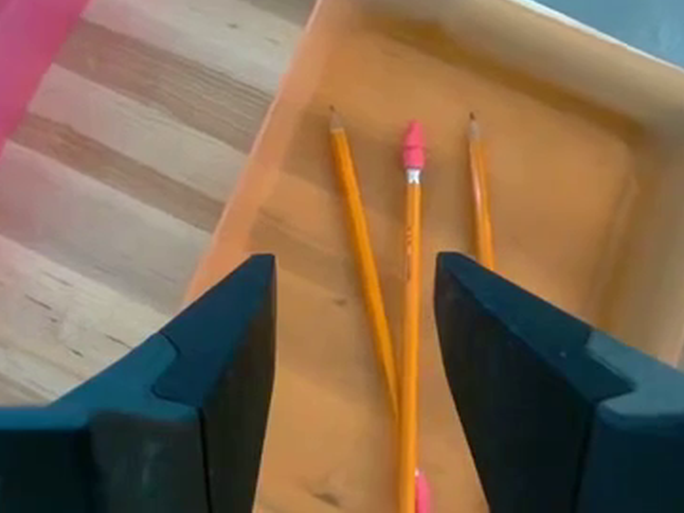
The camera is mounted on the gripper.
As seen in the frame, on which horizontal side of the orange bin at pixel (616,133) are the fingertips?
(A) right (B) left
B

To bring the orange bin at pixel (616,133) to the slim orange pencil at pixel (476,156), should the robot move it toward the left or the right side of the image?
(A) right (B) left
B

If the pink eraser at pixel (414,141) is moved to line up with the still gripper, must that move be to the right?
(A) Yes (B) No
B

